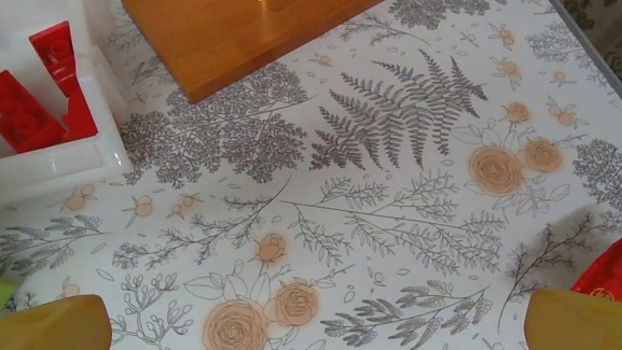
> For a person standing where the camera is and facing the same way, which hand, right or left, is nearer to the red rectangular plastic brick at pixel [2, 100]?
left
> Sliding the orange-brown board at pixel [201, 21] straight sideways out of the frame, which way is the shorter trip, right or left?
left
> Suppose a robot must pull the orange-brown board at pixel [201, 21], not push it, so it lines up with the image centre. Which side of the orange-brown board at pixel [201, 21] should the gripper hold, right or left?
right
